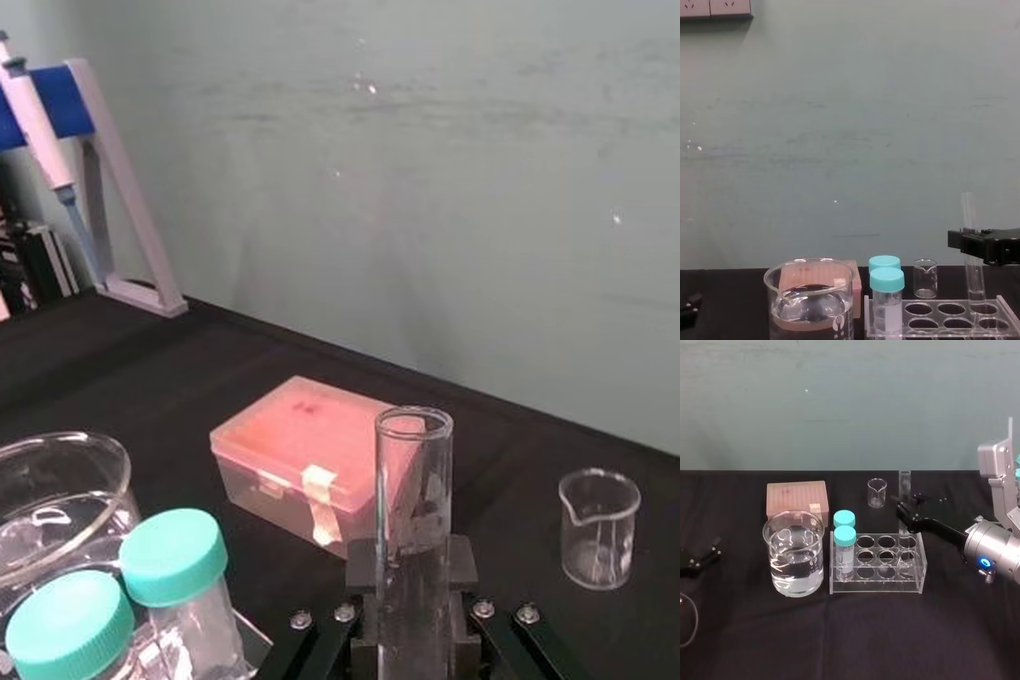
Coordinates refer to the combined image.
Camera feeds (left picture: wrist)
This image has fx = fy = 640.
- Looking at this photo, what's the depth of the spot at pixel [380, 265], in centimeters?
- About 92.8 cm.
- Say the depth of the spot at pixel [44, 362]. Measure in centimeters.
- 66.5 cm.
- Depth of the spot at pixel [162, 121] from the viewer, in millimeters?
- About 1163 mm from the camera.
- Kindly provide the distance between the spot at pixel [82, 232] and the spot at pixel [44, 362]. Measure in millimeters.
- Looks like 140 mm.
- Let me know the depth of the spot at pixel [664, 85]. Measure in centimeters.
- Somewhere near 56.4 cm.
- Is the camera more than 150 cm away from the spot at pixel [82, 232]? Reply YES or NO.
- NO.
